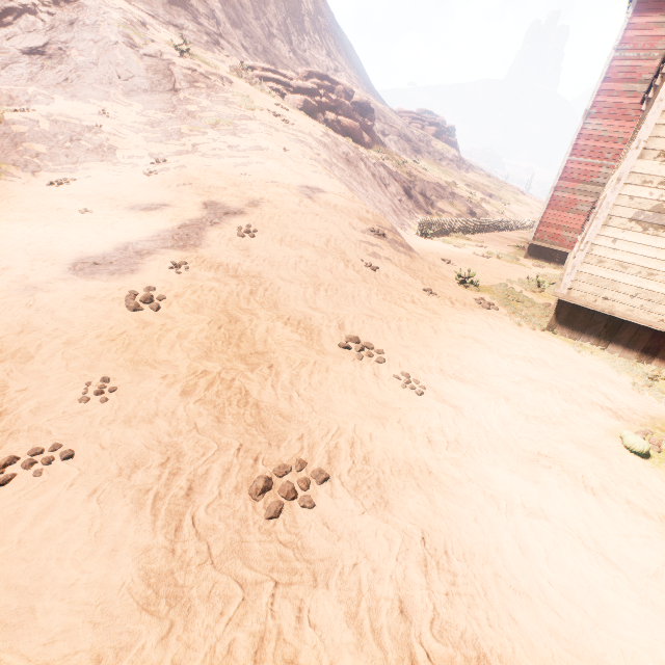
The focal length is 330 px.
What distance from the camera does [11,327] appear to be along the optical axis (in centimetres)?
466

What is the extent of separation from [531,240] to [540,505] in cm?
1781

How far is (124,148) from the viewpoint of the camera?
13.2 metres

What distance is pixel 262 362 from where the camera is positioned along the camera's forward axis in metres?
4.95

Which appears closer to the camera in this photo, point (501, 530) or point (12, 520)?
point (12, 520)

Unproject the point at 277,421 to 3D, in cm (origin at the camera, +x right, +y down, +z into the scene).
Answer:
(-65, 106, 398)

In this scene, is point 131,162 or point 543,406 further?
point 131,162

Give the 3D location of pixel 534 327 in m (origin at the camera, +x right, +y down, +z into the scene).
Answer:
(5.19, -0.12, 8.55)

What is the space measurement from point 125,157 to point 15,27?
1160cm

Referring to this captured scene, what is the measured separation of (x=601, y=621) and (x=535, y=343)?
6.05 meters

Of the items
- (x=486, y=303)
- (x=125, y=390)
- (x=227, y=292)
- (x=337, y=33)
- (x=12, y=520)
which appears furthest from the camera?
(x=337, y=33)

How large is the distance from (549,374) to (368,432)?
4478 millimetres

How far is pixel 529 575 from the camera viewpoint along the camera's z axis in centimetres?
296

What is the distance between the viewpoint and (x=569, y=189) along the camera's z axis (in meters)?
16.4

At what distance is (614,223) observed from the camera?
7.28 meters

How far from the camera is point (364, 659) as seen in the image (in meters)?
2.22

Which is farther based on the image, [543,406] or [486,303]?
[486,303]

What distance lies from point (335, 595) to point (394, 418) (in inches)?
89.6

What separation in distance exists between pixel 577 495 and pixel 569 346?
5225mm

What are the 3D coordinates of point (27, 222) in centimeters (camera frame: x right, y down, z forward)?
(-753, -271, 821)

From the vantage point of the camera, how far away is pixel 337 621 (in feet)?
7.75

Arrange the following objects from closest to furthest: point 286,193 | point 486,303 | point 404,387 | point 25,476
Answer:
point 25,476 < point 404,387 < point 486,303 < point 286,193

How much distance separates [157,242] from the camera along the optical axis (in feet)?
26.4
